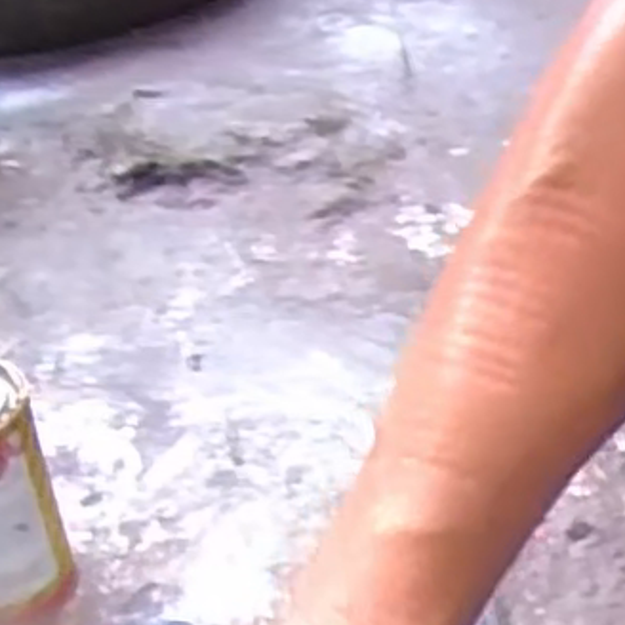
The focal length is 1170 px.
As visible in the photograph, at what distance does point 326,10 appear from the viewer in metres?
1.227

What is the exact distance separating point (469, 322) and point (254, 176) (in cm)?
64.5

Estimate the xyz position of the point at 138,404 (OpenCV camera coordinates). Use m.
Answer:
(-0.112, 0.059, 0.751)

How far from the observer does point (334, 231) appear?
2.885 ft

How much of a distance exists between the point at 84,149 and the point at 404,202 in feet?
0.983

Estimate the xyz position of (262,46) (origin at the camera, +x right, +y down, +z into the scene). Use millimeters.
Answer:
(-50, -264, 1156)

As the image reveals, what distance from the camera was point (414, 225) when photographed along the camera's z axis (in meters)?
0.875

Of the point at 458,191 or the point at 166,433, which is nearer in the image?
the point at 166,433

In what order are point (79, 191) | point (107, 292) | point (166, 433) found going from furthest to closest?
point (79, 191), point (107, 292), point (166, 433)

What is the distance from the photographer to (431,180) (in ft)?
3.103

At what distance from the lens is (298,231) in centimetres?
88.7

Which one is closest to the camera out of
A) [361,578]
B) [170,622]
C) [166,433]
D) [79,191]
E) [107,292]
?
[361,578]

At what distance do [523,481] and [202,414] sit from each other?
445mm

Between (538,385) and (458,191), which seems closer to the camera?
(538,385)

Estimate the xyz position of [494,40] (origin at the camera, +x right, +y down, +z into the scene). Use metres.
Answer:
(0.179, -0.267, 1.153)

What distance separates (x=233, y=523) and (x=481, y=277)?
0.380 metres

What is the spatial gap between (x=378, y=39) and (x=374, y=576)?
92.6cm

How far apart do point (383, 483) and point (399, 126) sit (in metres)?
0.725

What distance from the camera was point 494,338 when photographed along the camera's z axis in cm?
31.3

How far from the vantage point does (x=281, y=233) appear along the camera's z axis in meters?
0.887

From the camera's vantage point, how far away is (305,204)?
2.985ft

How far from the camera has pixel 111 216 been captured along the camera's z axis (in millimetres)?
935

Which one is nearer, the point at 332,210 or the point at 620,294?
the point at 620,294
